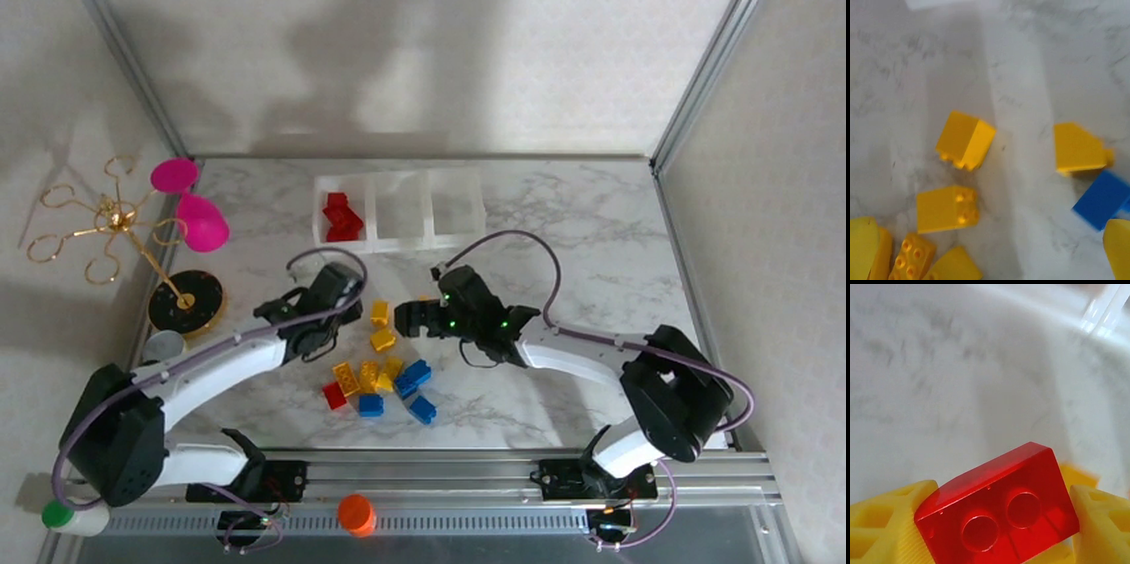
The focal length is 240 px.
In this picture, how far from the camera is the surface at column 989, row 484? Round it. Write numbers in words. Eight centimetres.
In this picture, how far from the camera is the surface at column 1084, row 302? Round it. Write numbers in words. Nineteen centimetres.
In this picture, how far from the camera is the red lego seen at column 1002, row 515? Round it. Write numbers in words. Eight centimetres.
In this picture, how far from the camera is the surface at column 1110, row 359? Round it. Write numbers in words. Twenty-four centimetres.
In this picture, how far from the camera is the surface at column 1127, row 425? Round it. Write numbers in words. Twenty-three centimetres.
